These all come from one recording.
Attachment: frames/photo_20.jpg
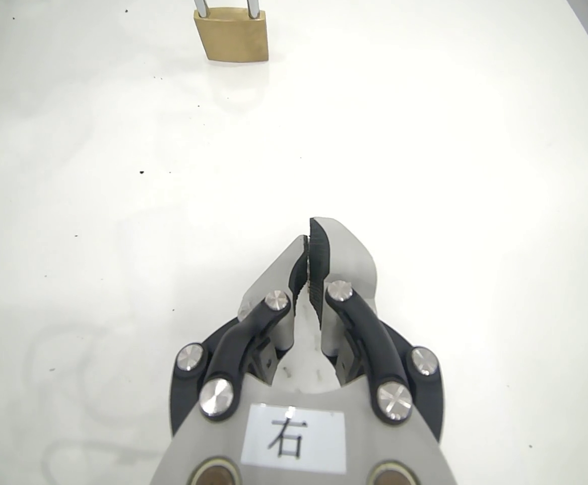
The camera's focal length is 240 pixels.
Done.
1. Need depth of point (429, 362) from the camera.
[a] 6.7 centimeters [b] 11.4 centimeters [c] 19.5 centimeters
[a] 6.7 centimeters
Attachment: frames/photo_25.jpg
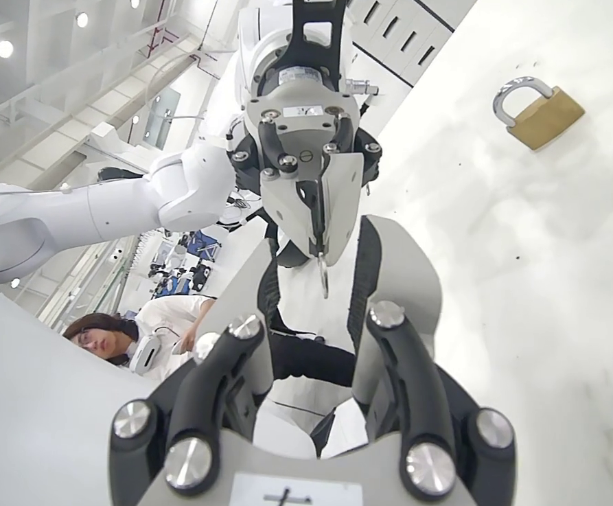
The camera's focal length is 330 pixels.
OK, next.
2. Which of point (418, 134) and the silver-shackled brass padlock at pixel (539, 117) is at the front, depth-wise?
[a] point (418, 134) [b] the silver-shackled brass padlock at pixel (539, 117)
[b] the silver-shackled brass padlock at pixel (539, 117)
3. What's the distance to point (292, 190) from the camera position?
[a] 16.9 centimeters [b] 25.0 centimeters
[a] 16.9 centimeters
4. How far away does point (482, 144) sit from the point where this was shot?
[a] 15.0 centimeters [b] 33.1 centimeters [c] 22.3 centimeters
[b] 33.1 centimeters
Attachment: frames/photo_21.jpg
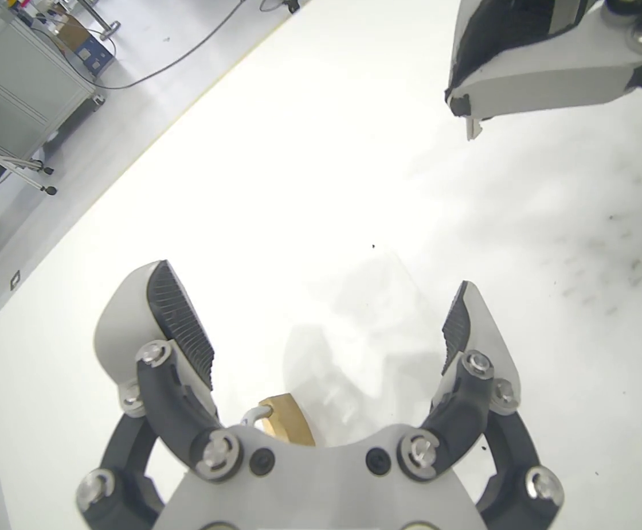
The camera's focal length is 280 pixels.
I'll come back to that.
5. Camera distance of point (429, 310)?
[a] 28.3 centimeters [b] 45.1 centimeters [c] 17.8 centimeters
[c] 17.8 centimeters
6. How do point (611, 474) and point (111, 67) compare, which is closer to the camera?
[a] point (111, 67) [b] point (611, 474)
[b] point (611, 474)
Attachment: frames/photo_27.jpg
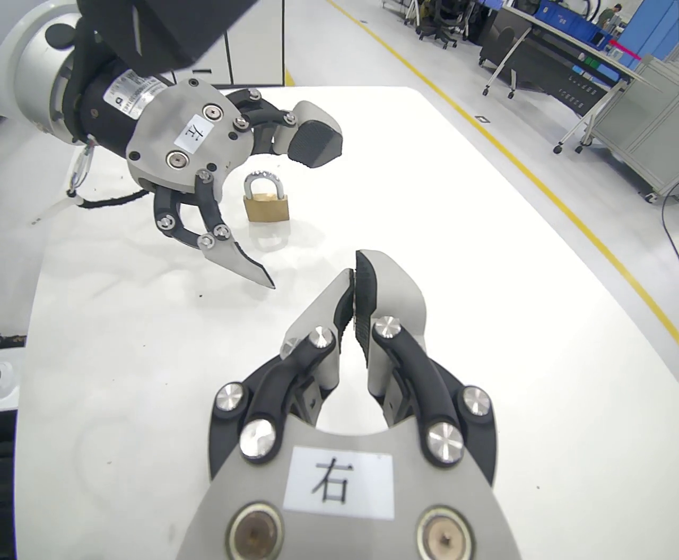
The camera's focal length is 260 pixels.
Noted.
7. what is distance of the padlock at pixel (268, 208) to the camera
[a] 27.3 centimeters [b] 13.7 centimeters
[a] 27.3 centimeters
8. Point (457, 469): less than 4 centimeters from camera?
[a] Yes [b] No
[b] No
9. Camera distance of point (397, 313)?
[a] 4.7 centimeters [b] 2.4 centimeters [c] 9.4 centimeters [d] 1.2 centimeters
[c] 9.4 centimeters
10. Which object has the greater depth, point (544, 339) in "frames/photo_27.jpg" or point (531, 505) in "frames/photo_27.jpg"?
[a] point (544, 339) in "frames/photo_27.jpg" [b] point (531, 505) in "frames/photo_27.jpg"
[a] point (544, 339) in "frames/photo_27.jpg"
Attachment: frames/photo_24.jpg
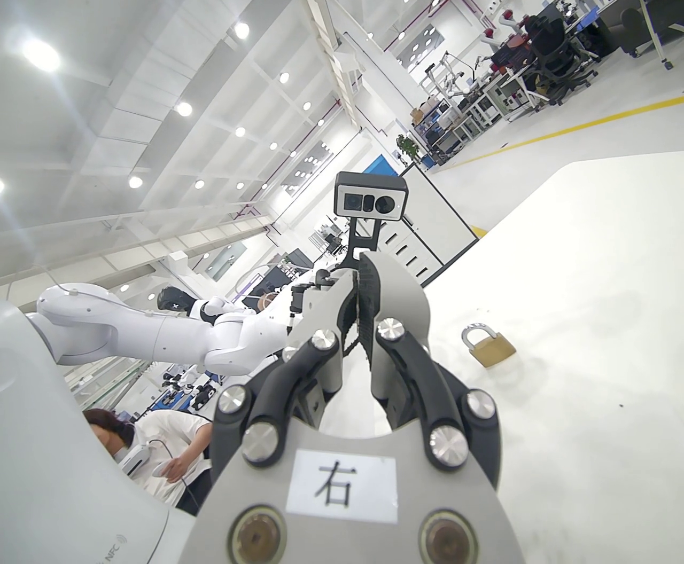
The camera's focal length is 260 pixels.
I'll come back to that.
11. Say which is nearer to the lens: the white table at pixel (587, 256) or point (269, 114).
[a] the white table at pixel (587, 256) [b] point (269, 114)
[a] the white table at pixel (587, 256)
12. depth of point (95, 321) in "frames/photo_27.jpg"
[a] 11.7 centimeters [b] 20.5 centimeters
[b] 20.5 centimeters
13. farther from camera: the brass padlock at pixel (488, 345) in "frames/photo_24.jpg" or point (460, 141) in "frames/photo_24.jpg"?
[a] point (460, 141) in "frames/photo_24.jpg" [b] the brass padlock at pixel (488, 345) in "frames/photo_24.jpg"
[a] point (460, 141) in "frames/photo_24.jpg"
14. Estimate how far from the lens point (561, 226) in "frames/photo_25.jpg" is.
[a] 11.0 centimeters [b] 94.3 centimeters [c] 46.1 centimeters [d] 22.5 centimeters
[d] 22.5 centimeters
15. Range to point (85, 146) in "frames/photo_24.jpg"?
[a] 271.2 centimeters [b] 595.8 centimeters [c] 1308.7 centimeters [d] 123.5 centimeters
[a] 271.2 centimeters
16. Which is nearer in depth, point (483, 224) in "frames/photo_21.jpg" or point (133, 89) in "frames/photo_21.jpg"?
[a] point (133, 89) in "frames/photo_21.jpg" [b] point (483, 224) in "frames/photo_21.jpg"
[b] point (483, 224) in "frames/photo_21.jpg"
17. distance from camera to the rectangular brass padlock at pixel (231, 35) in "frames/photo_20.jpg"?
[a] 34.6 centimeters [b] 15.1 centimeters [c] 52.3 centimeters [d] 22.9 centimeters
[b] 15.1 centimeters
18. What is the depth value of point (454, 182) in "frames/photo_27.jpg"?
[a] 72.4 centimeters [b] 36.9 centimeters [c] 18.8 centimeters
[b] 36.9 centimeters
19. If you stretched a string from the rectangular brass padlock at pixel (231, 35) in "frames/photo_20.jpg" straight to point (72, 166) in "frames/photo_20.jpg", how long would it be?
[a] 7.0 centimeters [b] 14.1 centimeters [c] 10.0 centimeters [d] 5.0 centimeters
[b] 14.1 centimeters
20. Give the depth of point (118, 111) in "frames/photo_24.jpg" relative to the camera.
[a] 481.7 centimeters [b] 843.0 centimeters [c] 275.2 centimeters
[c] 275.2 centimeters
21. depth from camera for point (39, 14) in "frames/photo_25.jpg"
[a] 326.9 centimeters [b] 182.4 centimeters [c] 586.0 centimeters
[a] 326.9 centimeters
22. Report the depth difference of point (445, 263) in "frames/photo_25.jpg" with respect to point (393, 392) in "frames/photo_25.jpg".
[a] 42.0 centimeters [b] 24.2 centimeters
[b] 24.2 centimeters
